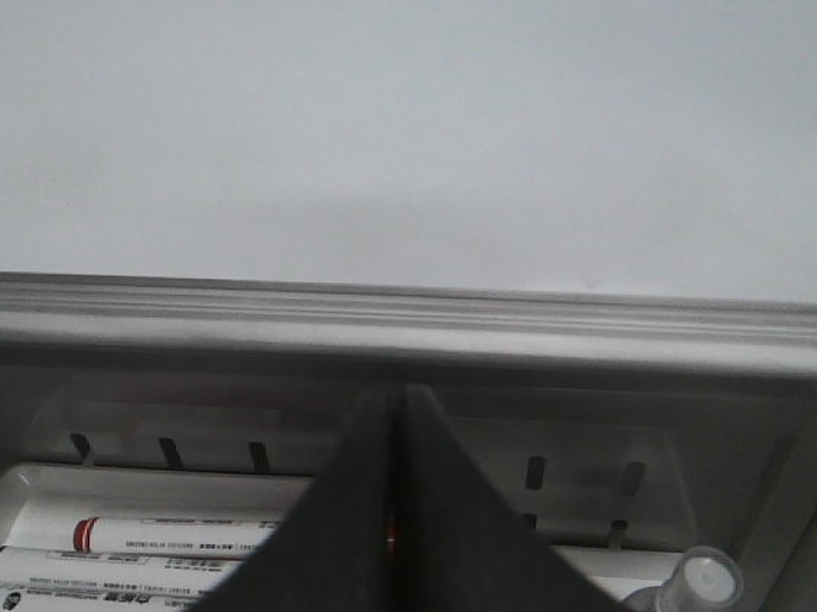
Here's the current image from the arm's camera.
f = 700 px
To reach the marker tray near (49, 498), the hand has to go left.
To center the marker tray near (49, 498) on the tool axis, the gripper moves 15.7cm left and 14.7cm down.
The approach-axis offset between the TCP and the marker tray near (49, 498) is 16.6cm.
